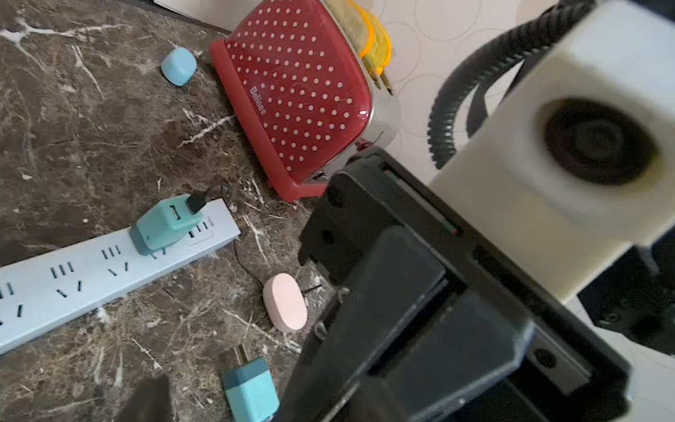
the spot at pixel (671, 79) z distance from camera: 7.7 cm.
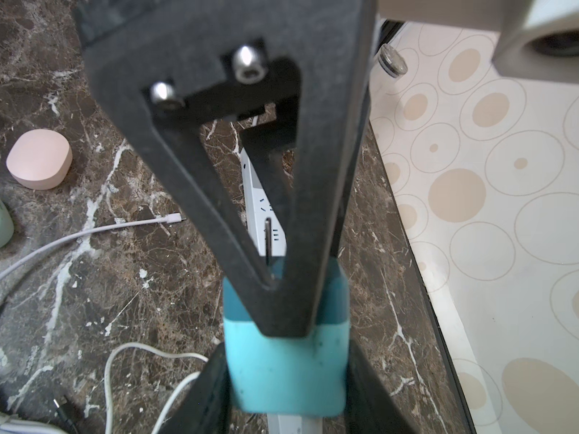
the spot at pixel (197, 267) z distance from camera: 29.7 cm.
